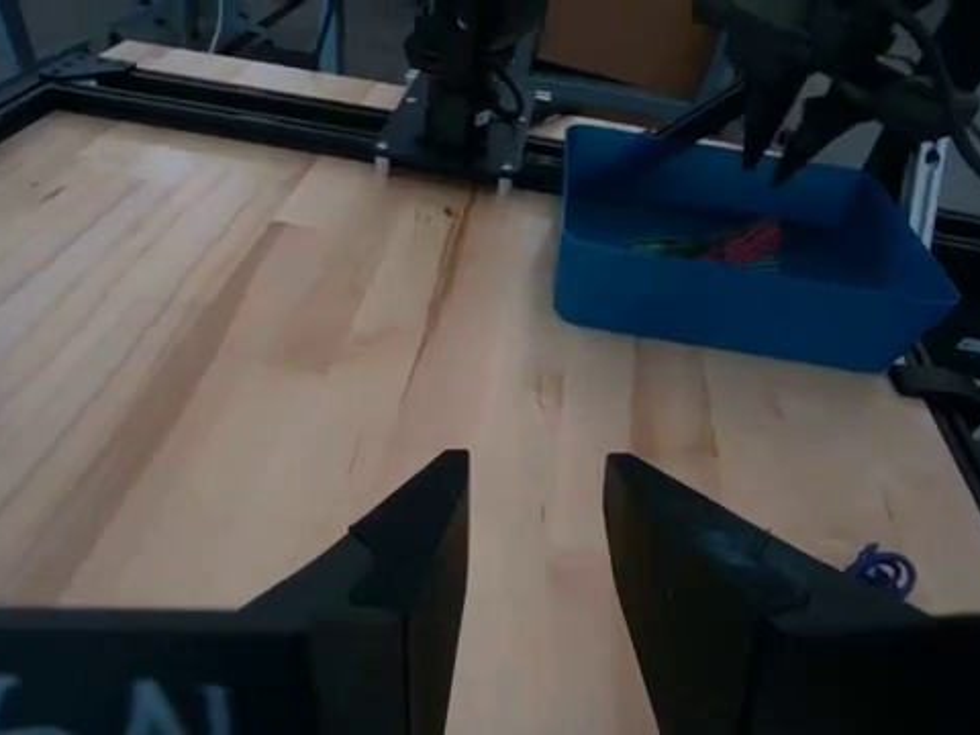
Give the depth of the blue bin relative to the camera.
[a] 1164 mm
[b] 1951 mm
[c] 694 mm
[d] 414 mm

d

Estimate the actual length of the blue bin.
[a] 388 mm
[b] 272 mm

b

